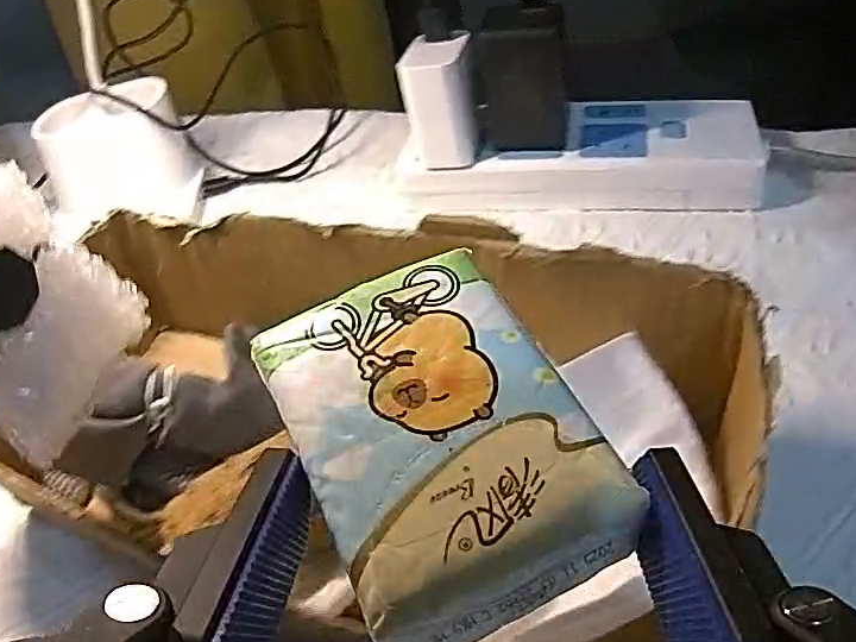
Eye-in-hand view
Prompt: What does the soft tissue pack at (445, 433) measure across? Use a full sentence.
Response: The breadth of the soft tissue pack at (445, 433) is about 0.043 m.

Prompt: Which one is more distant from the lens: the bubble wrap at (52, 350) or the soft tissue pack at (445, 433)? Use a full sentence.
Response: Checking the bubble wrap at (52, 350) against the soft tissue pack at (445, 433), the farther from the camera turns out to be the bubble wrap.

